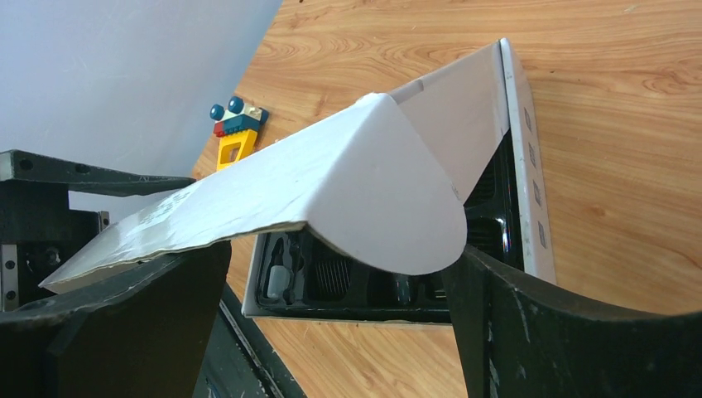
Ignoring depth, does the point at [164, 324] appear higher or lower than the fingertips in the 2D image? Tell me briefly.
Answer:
The point at [164, 324] is lower in the 2D image.
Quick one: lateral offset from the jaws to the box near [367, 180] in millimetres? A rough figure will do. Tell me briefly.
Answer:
Something like 12 mm to the right.
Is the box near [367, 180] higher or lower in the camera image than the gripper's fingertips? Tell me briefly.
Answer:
In the camera image, the box near [367, 180] appears higher than the gripper's fingertips.
